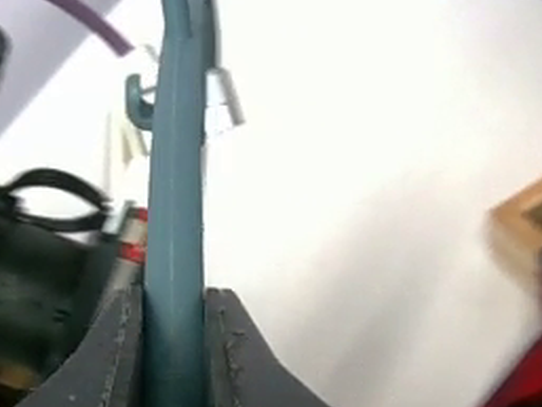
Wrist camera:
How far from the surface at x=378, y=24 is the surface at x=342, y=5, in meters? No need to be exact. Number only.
0.04
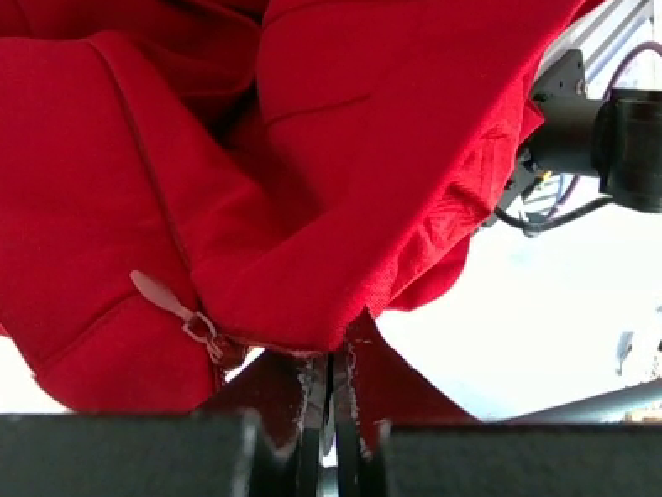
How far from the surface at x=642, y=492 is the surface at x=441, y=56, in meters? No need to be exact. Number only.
0.14
